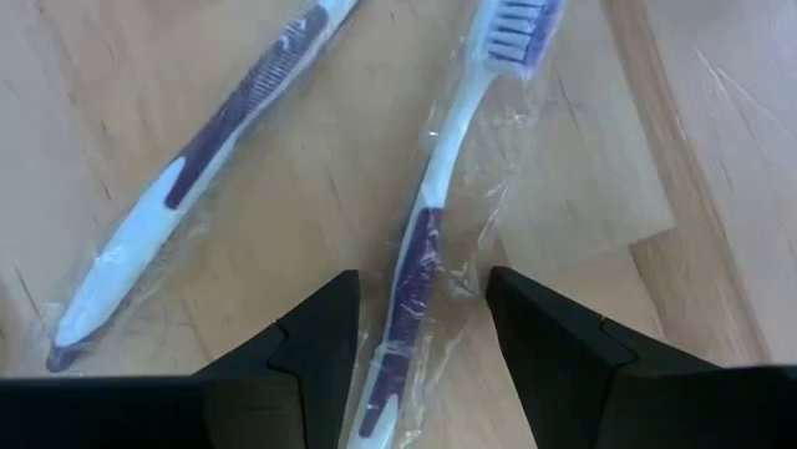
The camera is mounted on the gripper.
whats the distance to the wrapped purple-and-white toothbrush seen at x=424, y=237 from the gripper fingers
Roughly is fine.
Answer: 2cm
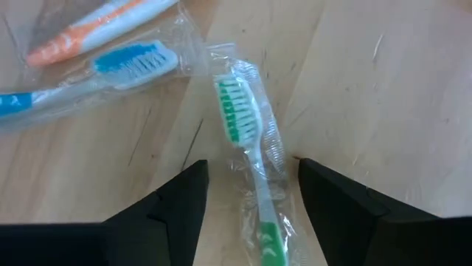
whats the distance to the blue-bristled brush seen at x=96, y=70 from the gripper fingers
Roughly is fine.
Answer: 8cm
